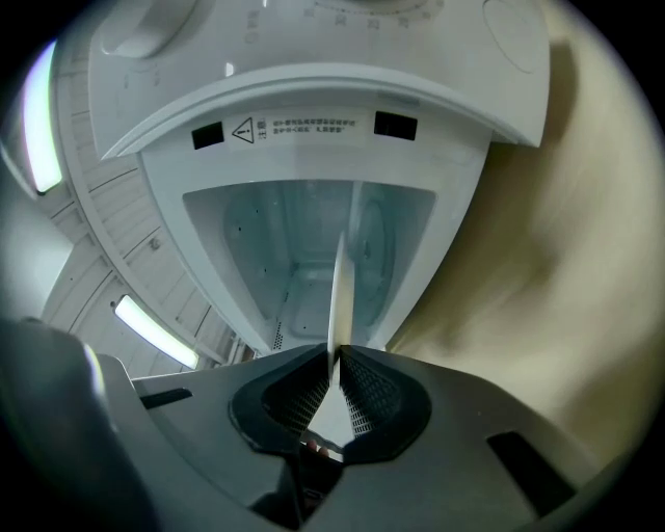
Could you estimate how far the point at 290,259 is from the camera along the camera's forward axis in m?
0.43

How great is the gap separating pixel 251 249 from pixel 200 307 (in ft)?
8.41

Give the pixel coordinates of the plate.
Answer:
[338, 280]

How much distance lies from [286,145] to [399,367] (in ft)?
0.43

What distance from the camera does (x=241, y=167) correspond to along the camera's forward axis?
0.242 feet

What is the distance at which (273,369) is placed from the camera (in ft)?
0.21

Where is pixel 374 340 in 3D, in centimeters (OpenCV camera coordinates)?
(6.7, 12.2, 23.3)

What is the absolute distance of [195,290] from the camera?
182.7cm

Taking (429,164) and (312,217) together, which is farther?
(312,217)

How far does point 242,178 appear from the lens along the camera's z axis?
78 millimetres

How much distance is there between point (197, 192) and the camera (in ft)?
0.31

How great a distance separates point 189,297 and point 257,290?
241.2 centimetres

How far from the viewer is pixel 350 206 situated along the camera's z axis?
14.23 inches

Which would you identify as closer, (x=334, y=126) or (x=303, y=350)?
(x=334, y=126)

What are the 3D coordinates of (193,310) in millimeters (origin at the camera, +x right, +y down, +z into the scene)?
(-1963, 646, 1739)

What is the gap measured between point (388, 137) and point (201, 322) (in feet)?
9.21

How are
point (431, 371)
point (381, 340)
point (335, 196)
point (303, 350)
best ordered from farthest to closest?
point (335, 196) > point (381, 340) > point (303, 350) > point (431, 371)

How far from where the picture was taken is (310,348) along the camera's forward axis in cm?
9.4
